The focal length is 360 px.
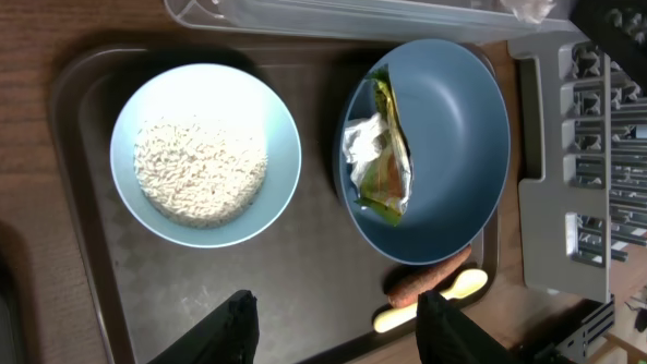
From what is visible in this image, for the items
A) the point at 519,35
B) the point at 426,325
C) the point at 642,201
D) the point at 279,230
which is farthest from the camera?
the point at 642,201

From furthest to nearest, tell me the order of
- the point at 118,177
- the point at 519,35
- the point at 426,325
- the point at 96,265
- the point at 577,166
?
the point at 577,166 → the point at 519,35 → the point at 96,265 → the point at 118,177 → the point at 426,325

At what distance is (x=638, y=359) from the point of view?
1878mm

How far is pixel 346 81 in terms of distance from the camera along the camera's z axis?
0.319 m

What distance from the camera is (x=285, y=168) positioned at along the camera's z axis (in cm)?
27.0

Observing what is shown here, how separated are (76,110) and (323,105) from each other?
0.181m

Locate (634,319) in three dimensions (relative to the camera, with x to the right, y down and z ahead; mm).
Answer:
(2342, 1040, 2560)

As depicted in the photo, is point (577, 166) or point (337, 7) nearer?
point (337, 7)

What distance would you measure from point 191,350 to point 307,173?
25.5 cm

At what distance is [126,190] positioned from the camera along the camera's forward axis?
21.8cm

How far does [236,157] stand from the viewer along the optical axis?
276 mm

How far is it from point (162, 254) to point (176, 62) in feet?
0.467

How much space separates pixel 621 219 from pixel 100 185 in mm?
622

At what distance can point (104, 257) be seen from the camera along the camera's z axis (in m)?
0.253

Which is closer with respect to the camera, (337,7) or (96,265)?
(337,7)

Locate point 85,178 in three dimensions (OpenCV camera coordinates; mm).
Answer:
(-162, -3, 244)

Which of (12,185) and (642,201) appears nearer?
(12,185)

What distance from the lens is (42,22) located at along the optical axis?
22.6 centimetres

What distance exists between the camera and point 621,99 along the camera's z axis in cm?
51.7

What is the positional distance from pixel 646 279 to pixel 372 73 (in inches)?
30.02

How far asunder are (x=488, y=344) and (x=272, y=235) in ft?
0.839

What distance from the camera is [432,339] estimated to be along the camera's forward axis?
81 mm

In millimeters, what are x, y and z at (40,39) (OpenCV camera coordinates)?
(-177, -89, 226)
